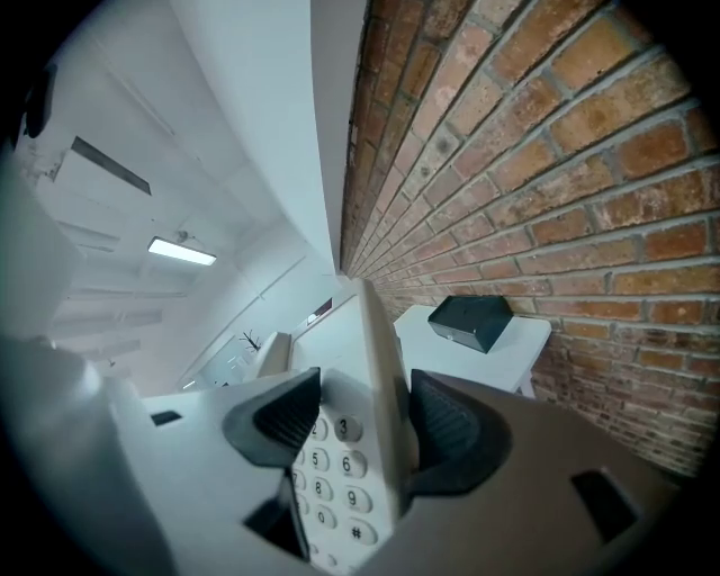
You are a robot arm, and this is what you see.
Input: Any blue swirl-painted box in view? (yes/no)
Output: no
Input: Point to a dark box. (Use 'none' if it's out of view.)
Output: (471, 317)
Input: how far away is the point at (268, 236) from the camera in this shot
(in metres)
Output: 3.21 metres
